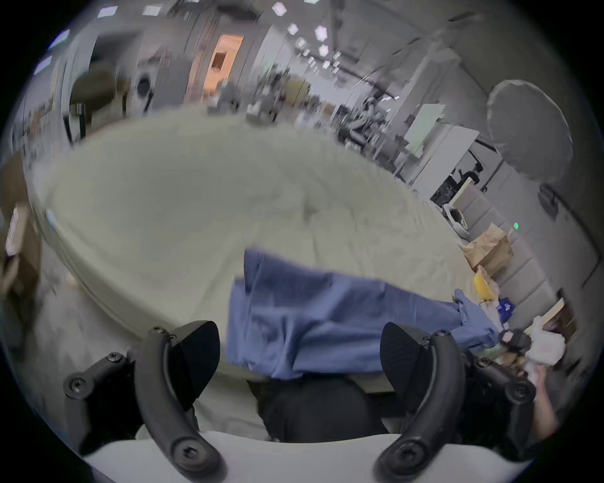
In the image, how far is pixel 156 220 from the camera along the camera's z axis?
0.633 feet

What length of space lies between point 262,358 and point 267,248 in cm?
14.2

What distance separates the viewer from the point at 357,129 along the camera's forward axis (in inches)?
139.28

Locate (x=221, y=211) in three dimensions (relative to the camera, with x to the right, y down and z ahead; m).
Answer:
(-0.122, -0.047, 0.252)

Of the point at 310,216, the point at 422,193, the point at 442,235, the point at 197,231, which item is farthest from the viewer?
the point at 422,193

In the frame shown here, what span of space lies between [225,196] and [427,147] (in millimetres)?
4423

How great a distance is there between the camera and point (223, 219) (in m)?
0.244

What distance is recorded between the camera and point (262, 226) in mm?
263

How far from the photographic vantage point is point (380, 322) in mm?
207

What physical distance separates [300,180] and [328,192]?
74 mm

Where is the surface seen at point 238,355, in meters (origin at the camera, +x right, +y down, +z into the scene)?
(-0.059, 0.105, 0.137)

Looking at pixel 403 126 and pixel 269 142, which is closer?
pixel 269 142

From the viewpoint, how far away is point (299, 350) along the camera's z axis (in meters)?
0.152

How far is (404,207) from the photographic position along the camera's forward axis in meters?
0.640

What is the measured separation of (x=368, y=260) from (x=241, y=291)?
226 mm

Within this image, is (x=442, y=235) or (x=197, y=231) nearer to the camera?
(x=197, y=231)

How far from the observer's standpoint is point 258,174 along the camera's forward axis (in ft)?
1.164

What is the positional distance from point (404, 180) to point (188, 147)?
4.351 meters

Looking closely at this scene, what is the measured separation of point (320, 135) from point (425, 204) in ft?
2.471

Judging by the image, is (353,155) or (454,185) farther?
(454,185)

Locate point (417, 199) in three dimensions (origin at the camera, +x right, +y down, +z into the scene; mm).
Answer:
(666, -250, 878)

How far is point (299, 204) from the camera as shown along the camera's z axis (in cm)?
33.8

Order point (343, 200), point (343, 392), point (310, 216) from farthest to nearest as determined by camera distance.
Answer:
point (343, 200) > point (310, 216) > point (343, 392)
